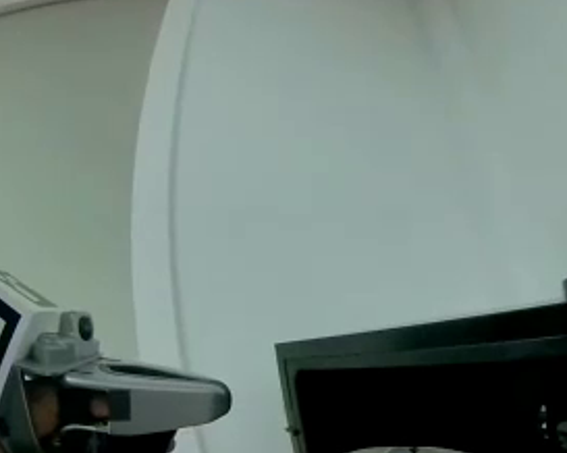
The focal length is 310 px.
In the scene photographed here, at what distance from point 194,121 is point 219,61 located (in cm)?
21.7

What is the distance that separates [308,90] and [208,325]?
2.206ft

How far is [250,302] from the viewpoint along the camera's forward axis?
0.72 meters

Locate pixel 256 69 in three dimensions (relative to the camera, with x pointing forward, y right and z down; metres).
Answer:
(0.933, -0.096, -0.444)

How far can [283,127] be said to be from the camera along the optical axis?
870 mm

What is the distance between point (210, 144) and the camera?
2.763ft

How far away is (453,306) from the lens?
0.72 metres

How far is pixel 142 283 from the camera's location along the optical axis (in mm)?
728

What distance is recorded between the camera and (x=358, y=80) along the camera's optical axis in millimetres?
948

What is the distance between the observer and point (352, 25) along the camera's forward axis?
1040 mm

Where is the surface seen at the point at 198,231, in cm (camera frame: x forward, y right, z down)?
(76.8, -19.4, 0.9)

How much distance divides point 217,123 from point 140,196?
0.840ft

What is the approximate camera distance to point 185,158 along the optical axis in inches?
32.57

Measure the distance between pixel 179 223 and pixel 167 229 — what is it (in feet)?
0.10

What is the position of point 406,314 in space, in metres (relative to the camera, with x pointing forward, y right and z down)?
(0.714, 0.294, 0.215)

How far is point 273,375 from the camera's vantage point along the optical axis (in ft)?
2.18

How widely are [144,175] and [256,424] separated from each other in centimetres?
62.8
